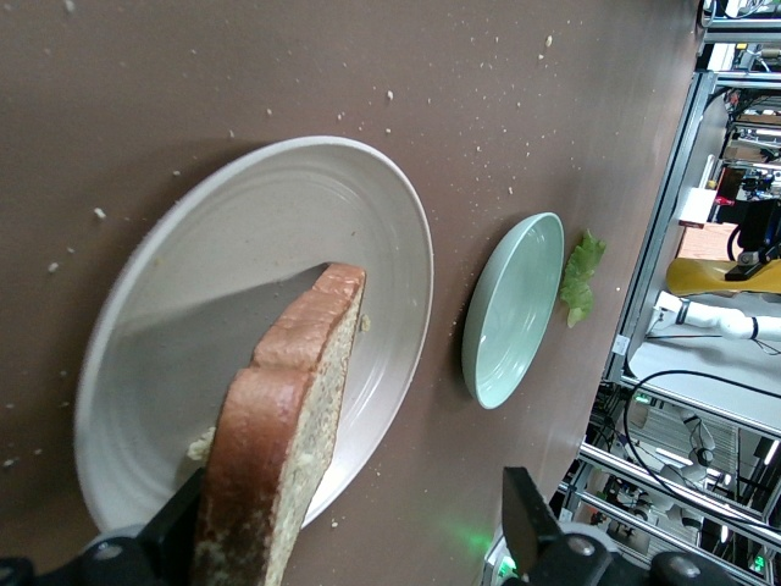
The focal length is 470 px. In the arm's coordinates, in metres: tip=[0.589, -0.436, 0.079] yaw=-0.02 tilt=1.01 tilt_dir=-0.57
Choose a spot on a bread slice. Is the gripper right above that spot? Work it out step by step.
Bread slice: at (275, 436)
Where the gripper would land: (219, 385)
Error right in the image ≈ -0.035 m, after correcting for the viewing angle (in raw pixels, the point is right of the landing spot)
Error up in the image ≈ 0.054 m, after correcting for the viewing angle (in raw pixels, the point is below the landing spot)
Image right, in the arm's axes = (cos(yaw), sin(yaw)) = (cos(-0.02), sin(-0.02)) = (1.000, -0.020)
Image up, in the arm's axes = (-sin(yaw), cos(yaw)) = (0.020, 1.000)
Move = error right * image right + error up * image up = -0.035 * (1.000, -0.020) + 0.054 * (0.020, 1.000) = (-0.034, 0.055) m
New position = tip + move = (0.589, -0.436) + (-0.034, 0.055) = (0.555, -0.381) m
Distance to move = sqrt((-0.034)^2 + 0.055^2) = 0.065 m
Lined up (within 0.02 m)? 0.065 >= 0.02, so no
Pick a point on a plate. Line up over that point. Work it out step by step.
Plate: at (510, 305)
Where the gripper would land: (219, 385)
Error right in the image ≈ 0.332 m
Error up in the image ≈ -0.129 m, after correcting for the viewing angle (in raw pixels, the point is above the landing spot)
Image right, in the arm's axes = (cos(yaw), sin(yaw)) = (cos(-0.02), sin(-0.02)) = (1.000, -0.020)
Image up, in the arm's axes = (-sin(yaw), cos(yaw)) = (0.020, 1.000)
Move = error right * image right + error up * image up = 0.332 * (1.000, -0.020) + (-0.129) * (0.020, 1.000) = (0.329, -0.136) m
New position = tip + move = (0.589, -0.436) + (0.329, -0.136) = (0.918, -0.572) m
Distance to move = sqrt(0.329^2 + (-0.136)^2) = 0.356 m
Lined up before moving (within 0.02 m)? 0.356 >= 0.02, so no
